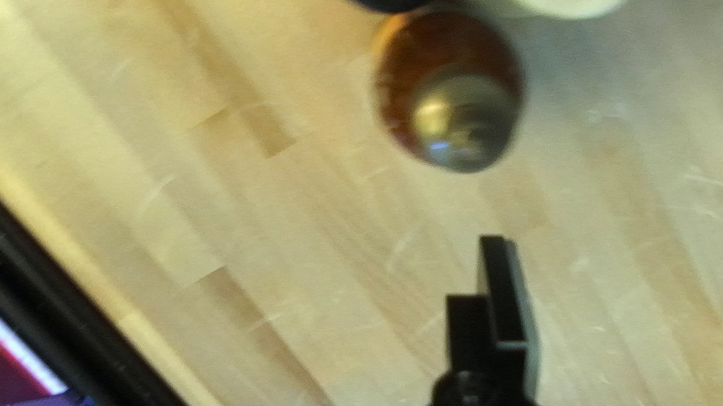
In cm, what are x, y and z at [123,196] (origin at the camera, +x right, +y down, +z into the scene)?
(-12.3, -0.3, 38.0)

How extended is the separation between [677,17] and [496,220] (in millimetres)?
137

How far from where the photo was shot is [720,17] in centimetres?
34.6

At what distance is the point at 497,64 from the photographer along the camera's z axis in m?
0.238

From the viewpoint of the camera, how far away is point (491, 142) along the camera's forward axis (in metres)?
0.207

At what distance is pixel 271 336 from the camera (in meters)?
0.406

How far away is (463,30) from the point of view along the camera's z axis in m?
0.247

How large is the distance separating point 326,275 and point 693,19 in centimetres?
23.3

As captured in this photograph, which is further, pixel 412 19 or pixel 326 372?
pixel 326 372

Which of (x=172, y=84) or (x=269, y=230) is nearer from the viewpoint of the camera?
(x=172, y=84)

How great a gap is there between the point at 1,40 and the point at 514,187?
0.856ft

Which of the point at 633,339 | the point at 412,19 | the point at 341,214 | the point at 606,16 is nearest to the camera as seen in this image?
the point at 412,19

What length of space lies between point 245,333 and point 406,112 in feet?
0.725

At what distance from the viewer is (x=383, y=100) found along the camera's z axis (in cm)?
25.8

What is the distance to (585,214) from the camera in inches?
14.97

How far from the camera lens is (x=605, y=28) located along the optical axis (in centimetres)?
34.8

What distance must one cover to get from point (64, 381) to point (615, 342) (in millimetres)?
314

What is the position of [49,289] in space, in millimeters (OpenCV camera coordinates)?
(-166, 47, 393)

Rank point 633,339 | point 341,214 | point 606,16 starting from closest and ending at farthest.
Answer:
point 606,16 < point 341,214 < point 633,339

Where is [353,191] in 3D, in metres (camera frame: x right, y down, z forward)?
(-0.003, -0.006, 0.377)

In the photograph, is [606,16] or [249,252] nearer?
[606,16]

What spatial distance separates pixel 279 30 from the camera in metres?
0.351

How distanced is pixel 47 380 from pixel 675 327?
0.361 m
